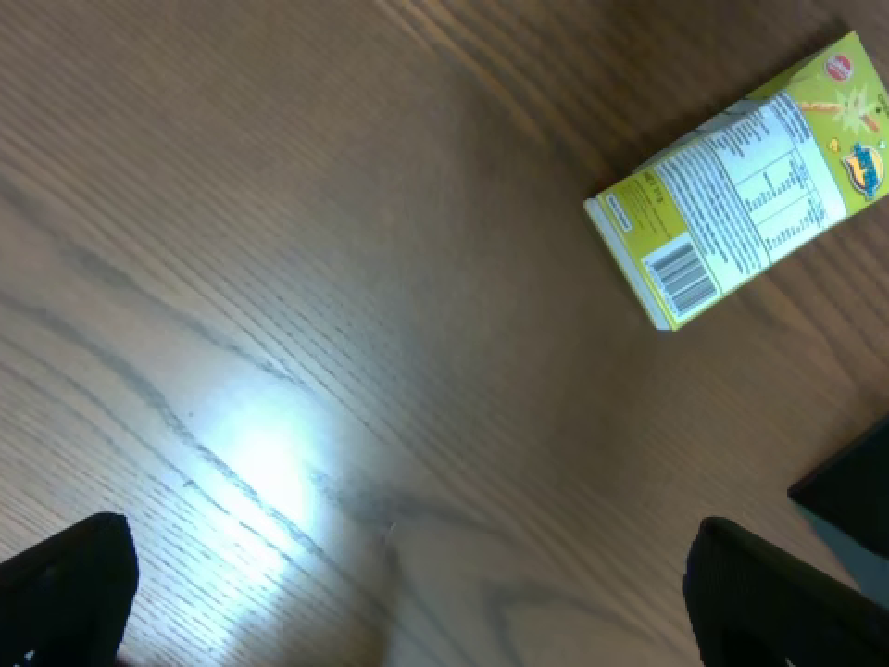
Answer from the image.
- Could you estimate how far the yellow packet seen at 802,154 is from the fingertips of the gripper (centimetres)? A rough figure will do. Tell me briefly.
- Close to 30 centimetres.
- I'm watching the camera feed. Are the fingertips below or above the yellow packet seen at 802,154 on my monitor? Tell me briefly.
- In the shot, the fingertips are below the yellow packet seen at 802,154.
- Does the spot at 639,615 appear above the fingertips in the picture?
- No.
